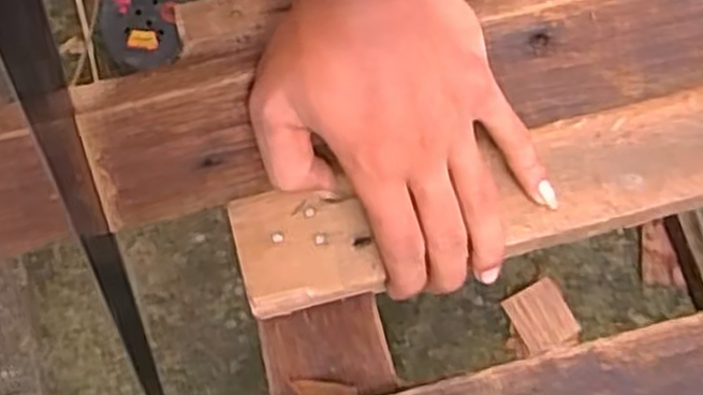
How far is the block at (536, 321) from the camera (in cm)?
81.5
